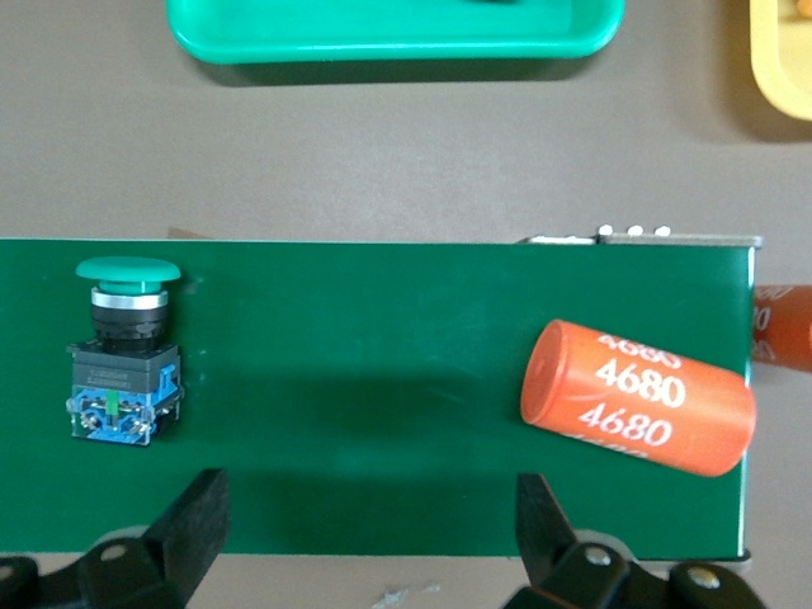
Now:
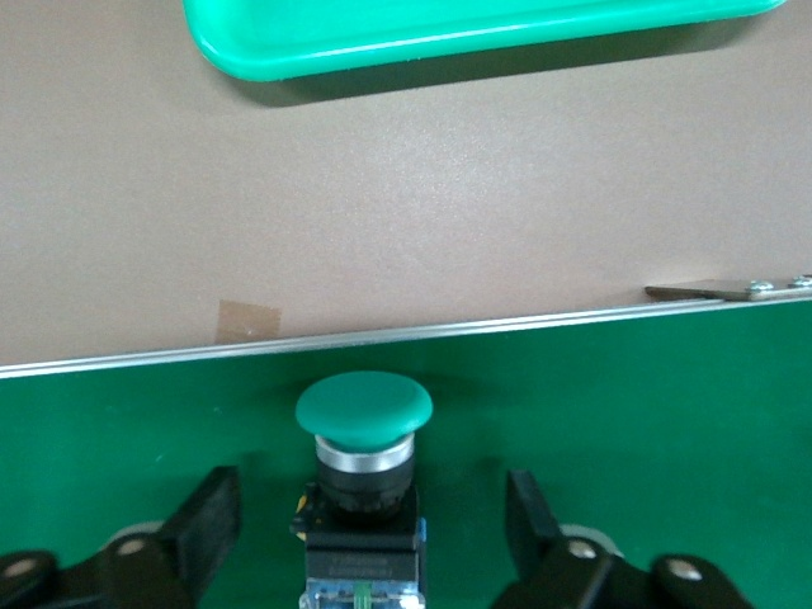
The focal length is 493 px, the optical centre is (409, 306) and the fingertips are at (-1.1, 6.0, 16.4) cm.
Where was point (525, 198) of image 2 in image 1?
[409, 173]
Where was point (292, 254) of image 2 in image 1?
[227, 196]
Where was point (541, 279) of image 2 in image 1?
[408, 232]
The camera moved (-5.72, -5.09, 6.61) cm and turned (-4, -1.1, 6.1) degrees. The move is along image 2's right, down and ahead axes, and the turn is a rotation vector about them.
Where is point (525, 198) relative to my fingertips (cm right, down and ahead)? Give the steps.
In image 1: (409, 173)
Lens distortion: small
With the camera's turn undone = (409, 173) rotated by (4, 1.1, -6.1) degrees = (402, 136)
Parallax in x = 402 − 525 = -123 px
Pixels from centre = 402 − 409 = -7 px
Depth = (focal length × move right − pixels from centre × move ahead) ÷ parallax = (493 × (-5.72) − (-7) × 6.61) ÷ (-123) = (-2819.96 − (-46.27)) ÷ (-123) = -2773.69 ÷ (-123) = 22.6 cm
Right of the camera = (x − centre x) × depth ÷ focal length = (525 − 409) × 22.6 ÷ 493 = 5.3 cm
Down from the camera = (y − centre y) × depth ÷ focal length = (198 − 306) × 22.6 ÷ 493 = -5.0 cm
From the fingertips = (right, down, depth) − fingertips = (5.3, -5.0, 22.6) − (-1.1, 6.0, 16.4) = (6.4, -11.0, 6.2) cm
Between the fingers? no
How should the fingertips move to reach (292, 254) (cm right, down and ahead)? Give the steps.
In image 1: (227, 196)
Lens distortion: small
With the camera's turn undone = (227, 196) rotated by (4, 1.1, -6.1) degrees = (222, 180)
Parallax in y = 180 − 254 = -74 px
Pixels from centre = 180 − 306 = -126 px
Depth = (focal length × move down − pixels from centre × move ahead) ÷ parallax = (493 × (-5.09) − (-126) × 6.61) ÷ (-74) = (-2509.37 − (-832.86)) ÷ (-74) = -1676.51 ÷ (-74) = 22.7 cm
Right of the camera = (x − centre x) × depth ÷ focal length = (292 − 409) × 22.7 ÷ 493 = -5.4 cm
Down from the camera = (y − centre y) × depth ÷ focal length = (254 − 306) × 22.7 ÷ 493 = -2.4 cm
From the fingertips = (right, down, depth) − fingertips = (-5.4, -2.4, 22.7) − (-1.1, 6.0, 16.4) = (-4.3, -8.4, 6.3) cm
Between the fingers? no
